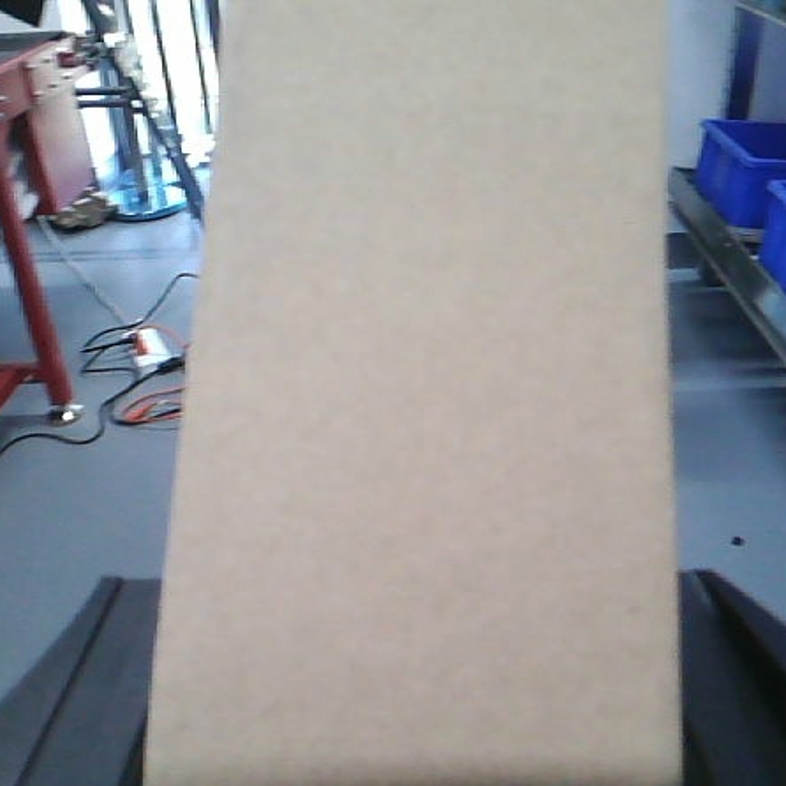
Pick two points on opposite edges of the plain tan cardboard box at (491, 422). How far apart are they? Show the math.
Real size ≈ 4.3 cm
Opposite edges: (187, 422), (667, 422)
Size in pixels = 667 - 187 = 480 px
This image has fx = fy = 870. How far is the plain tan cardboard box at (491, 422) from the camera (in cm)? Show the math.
Depth = focal length * real size / size in pixels = 870 * 4.3 / 480 = 7.8 cm
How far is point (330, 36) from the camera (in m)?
0.090
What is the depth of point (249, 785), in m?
0.071
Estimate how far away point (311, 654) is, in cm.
7.4
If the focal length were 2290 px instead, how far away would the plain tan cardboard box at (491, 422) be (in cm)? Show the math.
Depth = focal length * real size / size in pixels = 2290 * 4.3 / 480 = 20.5 cm
